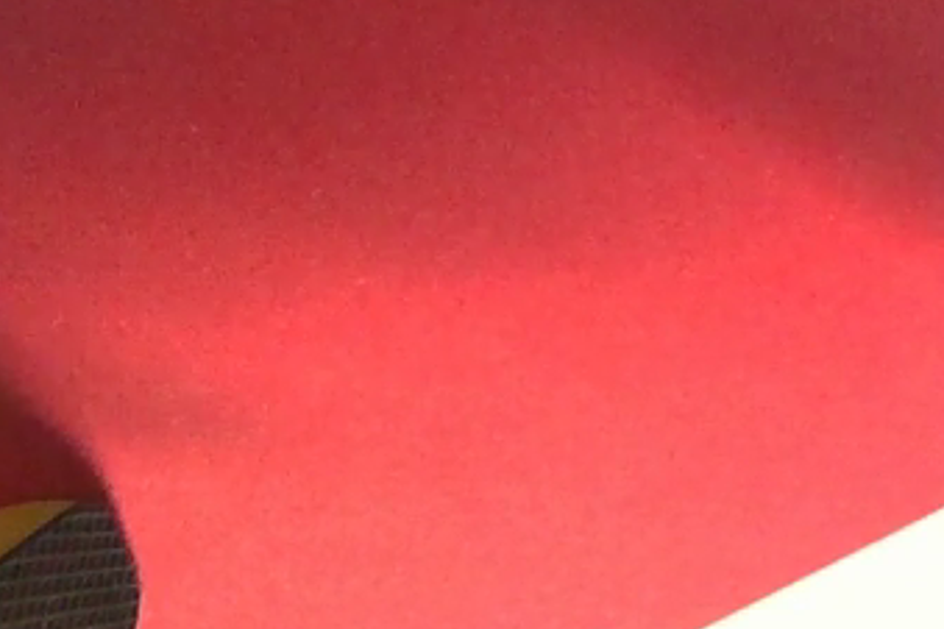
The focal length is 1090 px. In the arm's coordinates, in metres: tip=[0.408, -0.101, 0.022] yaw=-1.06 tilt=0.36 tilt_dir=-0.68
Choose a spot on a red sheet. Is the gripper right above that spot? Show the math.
Red sheet: pixel (402, 23)
Spot straight below the gripper: (590, 481)
Error right in the picture ≈ -0.014 m
Error up in the picture ≈ 0.045 m
Picture right, in the arm's axes = (cos(yaw), sin(yaw)) = (cos(-1.06), sin(-1.06)) = (0.489, -0.872)
Picture up, in the arm's axes = (-sin(yaw), cos(yaw)) = (0.872, 0.489)
Move = error right × picture right + error up × picture up = -0.014 × (0.489, -0.872) + 0.045 × (0.872, 0.489) = (0.032, 0.034) m
Goal = tip + move = (0.408, -0.101) + (0.032, 0.034) = (0.440, -0.067) m
Distance to move = √(0.032² + 0.034²) = 0.047 m
Lined up (within 0.02 m)? 0.047 ≥ 0.02, so no
